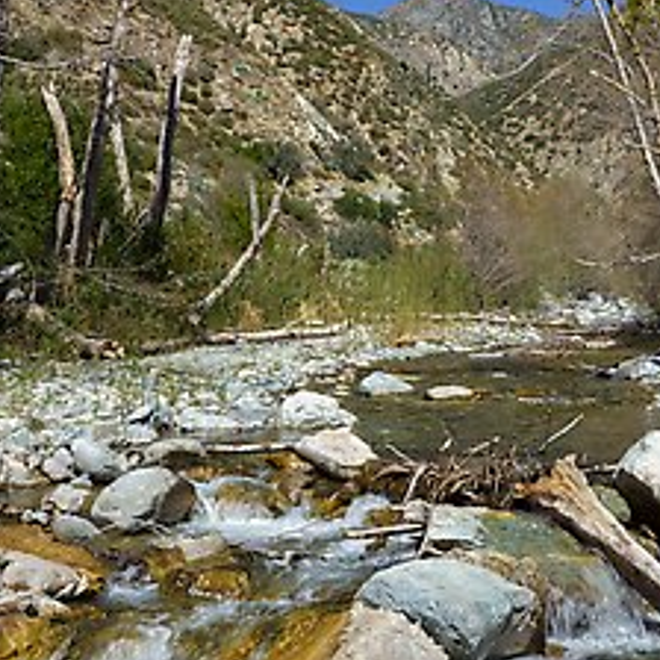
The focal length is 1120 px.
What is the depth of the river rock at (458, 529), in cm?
523.2
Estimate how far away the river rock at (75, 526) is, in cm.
569.1
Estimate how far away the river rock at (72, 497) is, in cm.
616.4
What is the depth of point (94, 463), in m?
6.88
